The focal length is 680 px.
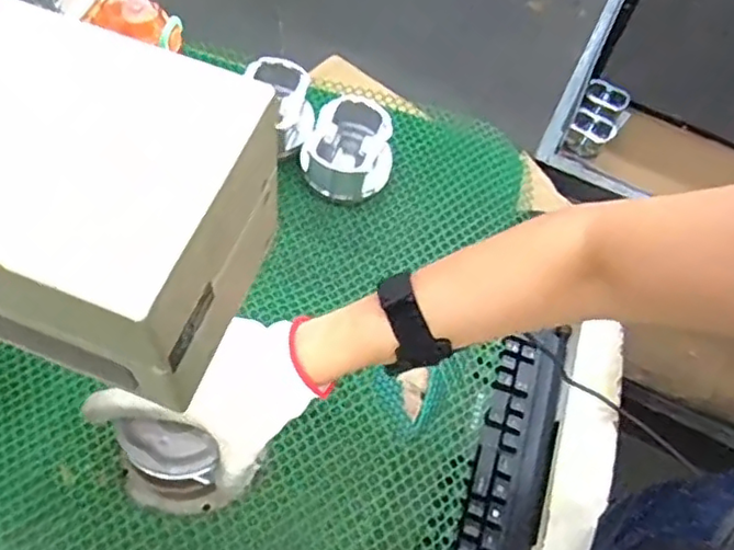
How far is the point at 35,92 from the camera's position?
0.739 feet

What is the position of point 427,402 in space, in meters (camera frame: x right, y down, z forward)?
(0.054, 0.116, 0.618)

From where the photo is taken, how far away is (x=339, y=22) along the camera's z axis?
2251 millimetres

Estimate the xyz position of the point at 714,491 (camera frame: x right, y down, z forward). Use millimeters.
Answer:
(239, 149, 483)

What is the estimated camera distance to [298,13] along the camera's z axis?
7.329 feet

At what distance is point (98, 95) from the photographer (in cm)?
22.6

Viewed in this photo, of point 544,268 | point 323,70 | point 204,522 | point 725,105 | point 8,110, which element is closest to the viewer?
point 8,110

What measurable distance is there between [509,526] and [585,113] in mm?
1189

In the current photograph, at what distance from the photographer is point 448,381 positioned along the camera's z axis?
62.9 centimetres

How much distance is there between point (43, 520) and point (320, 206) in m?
0.389

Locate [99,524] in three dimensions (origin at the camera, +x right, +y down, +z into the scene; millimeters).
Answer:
(-214, 200, 531)

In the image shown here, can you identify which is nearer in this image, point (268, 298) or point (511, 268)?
point (511, 268)

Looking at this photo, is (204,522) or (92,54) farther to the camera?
(204,522)

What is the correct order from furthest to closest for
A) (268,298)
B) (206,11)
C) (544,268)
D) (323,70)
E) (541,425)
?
(206,11) → (323,70) → (541,425) → (268,298) → (544,268)

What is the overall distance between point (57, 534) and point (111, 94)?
432 millimetres

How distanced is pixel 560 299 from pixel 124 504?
0.378m

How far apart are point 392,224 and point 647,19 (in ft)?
3.663

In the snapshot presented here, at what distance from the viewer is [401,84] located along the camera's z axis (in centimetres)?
231.9

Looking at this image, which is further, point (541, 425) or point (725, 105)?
point (725, 105)

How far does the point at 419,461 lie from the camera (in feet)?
1.944

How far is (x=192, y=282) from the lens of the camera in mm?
216

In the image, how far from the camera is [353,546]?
1.797ft

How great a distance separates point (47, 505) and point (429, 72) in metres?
2.013
